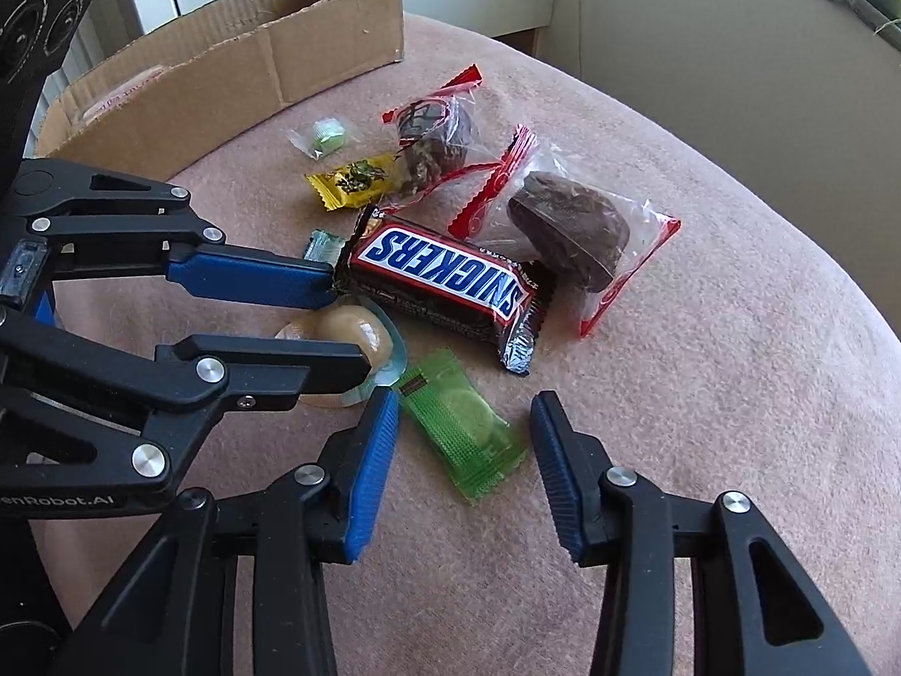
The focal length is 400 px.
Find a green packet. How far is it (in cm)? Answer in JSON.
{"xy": [457, 434], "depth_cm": 11.8}
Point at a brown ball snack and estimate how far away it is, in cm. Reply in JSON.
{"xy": [357, 327], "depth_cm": 12.5}
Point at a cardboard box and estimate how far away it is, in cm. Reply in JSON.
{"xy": [230, 63], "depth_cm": 16.2}
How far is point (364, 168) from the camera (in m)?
0.172
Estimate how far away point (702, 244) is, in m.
0.165
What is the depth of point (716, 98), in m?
0.466
